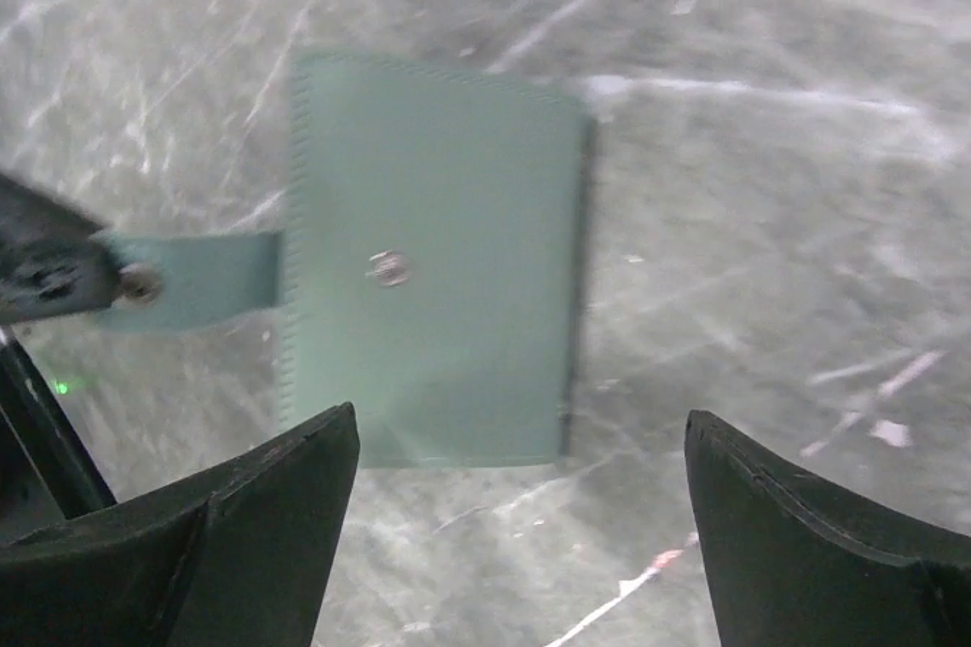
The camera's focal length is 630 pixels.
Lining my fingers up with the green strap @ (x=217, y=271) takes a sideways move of 0.066 metres to the left.
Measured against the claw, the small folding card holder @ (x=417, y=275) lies left.
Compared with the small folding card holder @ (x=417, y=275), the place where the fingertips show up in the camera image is lower.
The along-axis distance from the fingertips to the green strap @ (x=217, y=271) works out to 0.019 metres.
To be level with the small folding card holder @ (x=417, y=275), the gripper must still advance 0.036 metres.
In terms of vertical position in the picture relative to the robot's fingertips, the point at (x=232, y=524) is further down.
